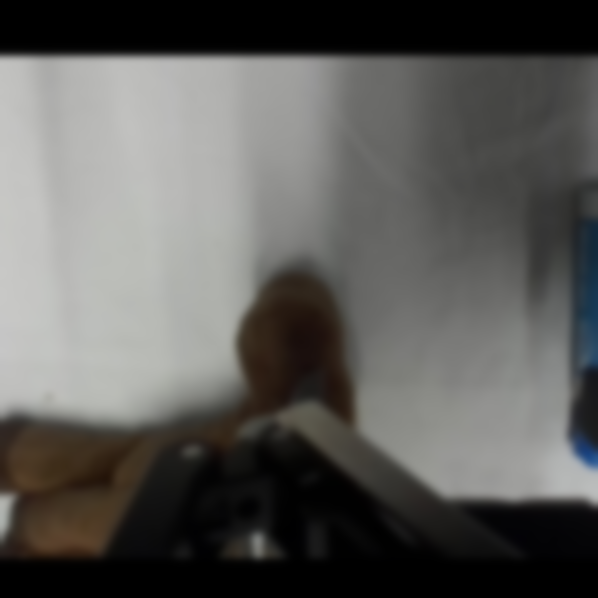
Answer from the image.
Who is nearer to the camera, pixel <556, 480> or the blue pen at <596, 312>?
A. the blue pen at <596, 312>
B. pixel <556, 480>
A. the blue pen at <596, 312>
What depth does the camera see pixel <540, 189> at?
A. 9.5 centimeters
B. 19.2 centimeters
B. 19.2 centimeters
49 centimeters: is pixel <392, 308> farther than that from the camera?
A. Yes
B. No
B. No
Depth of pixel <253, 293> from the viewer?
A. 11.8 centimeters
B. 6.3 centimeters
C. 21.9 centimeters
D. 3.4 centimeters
C. 21.9 centimeters
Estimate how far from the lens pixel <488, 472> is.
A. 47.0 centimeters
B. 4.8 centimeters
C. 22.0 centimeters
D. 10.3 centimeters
C. 22.0 centimeters
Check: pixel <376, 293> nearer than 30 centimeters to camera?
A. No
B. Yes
B. Yes
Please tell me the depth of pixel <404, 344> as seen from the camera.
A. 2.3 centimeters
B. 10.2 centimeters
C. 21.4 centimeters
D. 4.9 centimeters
C. 21.4 centimeters
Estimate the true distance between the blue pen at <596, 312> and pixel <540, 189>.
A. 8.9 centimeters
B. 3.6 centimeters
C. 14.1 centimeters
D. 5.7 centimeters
D. 5.7 centimeters
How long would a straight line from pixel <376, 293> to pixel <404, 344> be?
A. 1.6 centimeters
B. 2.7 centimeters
B. 2.7 centimeters
